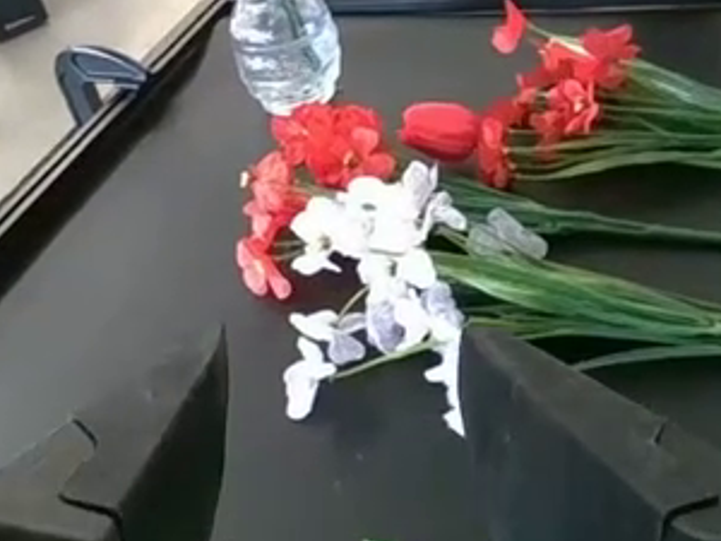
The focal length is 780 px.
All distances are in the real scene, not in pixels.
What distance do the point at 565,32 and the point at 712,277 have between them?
0.255 metres

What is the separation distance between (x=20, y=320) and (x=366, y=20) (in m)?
0.364

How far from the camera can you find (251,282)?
407 mm

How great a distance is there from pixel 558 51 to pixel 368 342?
0.747 ft

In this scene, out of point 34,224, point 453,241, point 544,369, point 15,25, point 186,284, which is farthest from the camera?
point 15,25

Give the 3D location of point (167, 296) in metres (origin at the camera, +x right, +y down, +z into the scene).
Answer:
(-0.108, 0.015, 0.425)

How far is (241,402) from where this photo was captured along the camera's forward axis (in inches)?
14.20

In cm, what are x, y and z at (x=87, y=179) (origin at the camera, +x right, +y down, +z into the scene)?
(-19.3, -6.4, 53.1)

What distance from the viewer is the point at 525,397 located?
85 millimetres

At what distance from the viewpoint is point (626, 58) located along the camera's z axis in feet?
1.422

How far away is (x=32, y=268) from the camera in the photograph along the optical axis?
467 mm

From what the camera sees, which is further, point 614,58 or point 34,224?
point 34,224

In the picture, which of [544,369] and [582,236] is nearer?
[544,369]

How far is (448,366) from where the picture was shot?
0.333 m

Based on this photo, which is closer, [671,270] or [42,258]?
[671,270]

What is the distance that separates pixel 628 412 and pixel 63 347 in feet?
1.245

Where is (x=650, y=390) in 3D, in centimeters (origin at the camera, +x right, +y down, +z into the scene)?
(11.5, 4.8, 32.9)

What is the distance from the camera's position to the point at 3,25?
10.465 feet

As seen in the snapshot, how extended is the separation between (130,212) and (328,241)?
0.633ft

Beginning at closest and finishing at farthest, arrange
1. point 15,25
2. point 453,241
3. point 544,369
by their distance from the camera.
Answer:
point 544,369 → point 453,241 → point 15,25

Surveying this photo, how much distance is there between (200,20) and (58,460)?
25.81 inches

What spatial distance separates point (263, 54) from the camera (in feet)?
1.678

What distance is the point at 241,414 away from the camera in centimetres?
35.6
